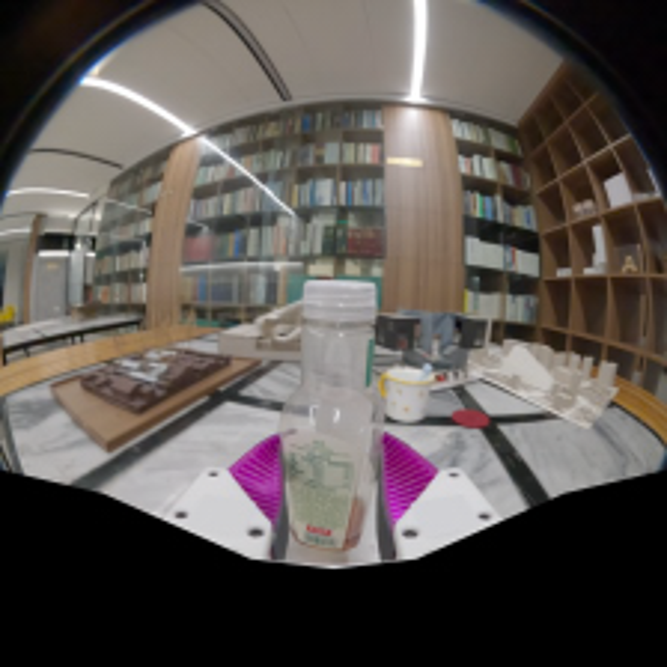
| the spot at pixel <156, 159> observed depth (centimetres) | 254 |
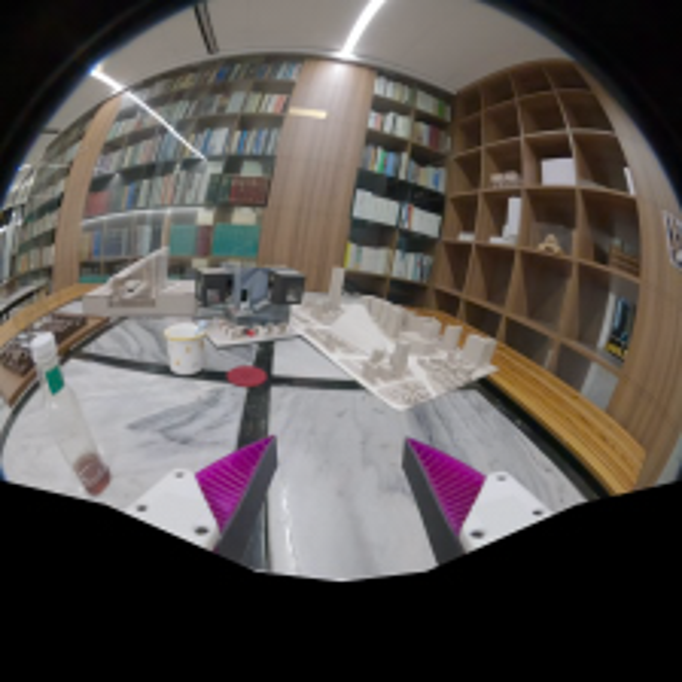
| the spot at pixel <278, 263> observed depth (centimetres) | 220 |
